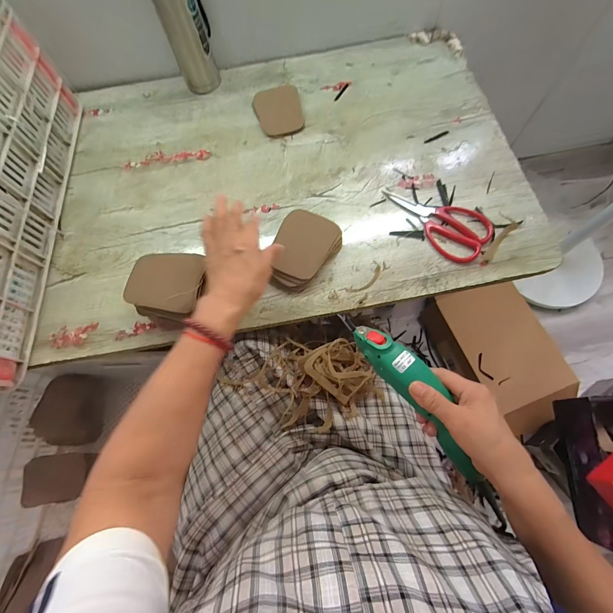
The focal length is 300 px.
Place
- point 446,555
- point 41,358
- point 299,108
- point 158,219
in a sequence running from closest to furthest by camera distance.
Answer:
1. point 446,555
2. point 41,358
3. point 158,219
4. point 299,108

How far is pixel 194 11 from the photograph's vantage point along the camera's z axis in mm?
569

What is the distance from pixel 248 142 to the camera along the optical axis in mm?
620

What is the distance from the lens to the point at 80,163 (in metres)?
0.625

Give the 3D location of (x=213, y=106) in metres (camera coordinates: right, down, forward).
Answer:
(-0.196, -0.425, 0.669)

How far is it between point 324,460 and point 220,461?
0.486 ft

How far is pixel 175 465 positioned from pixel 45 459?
0.634 meters

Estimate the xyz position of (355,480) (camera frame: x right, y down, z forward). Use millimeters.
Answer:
(58, 200, 341)

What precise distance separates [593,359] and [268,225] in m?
1.093

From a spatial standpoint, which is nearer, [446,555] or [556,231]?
[446,555]

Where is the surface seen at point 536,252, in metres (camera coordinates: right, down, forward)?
(0.375, -0.087, 0.487)

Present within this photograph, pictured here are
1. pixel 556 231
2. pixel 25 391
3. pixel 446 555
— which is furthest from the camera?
pixel 556 231

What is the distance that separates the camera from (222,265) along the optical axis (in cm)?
36.7

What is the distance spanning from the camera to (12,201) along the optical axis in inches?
19.34

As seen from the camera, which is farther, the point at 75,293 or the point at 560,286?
the point at 560,286

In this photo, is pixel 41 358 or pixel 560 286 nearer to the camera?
pixel 41 358

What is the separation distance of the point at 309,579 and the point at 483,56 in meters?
1.444

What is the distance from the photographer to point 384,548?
0.217m

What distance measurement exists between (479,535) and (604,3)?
1.198 m

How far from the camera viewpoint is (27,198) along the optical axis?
1.704 feet

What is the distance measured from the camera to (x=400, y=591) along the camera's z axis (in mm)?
185

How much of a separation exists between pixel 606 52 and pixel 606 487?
1.661 m

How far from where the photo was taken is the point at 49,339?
488mm
